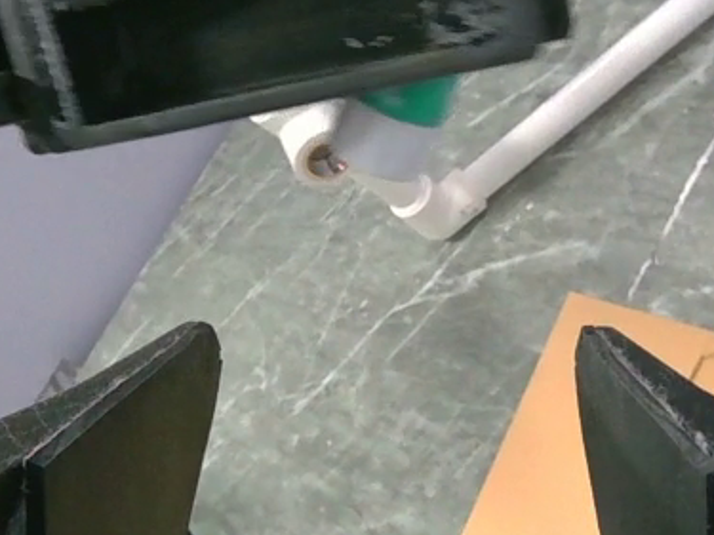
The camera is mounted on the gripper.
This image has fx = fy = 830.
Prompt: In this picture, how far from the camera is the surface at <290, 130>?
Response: 465 millimetres

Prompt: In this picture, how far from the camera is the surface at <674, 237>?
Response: 460 millimetres

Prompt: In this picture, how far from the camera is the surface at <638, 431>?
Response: 103 millimetres

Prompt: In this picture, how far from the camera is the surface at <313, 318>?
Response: 641 millimetres

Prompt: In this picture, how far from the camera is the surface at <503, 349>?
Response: 509 millimetres

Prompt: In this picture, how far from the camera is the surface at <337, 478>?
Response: 556 millimetres

